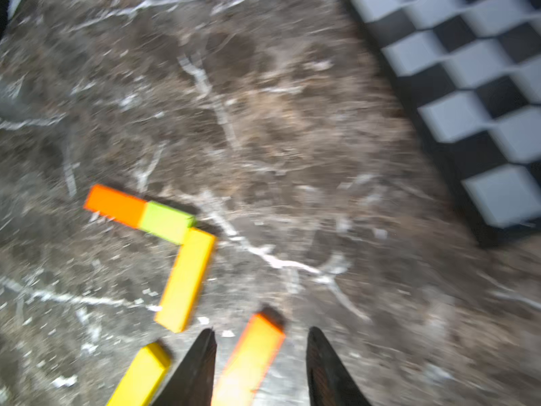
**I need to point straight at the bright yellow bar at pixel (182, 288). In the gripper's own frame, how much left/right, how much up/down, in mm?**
75 mm left; 77 mm down

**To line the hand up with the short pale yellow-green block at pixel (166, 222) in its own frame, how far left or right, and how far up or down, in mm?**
99 mm left; 34 mm down

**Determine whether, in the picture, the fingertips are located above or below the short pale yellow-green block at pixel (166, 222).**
below

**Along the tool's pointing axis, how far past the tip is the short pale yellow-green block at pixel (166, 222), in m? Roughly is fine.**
0.15 m

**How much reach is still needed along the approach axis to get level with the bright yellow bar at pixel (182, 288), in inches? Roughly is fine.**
4 in

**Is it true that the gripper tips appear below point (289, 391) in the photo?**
no

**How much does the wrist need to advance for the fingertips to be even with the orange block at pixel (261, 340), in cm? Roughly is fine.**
6 cm

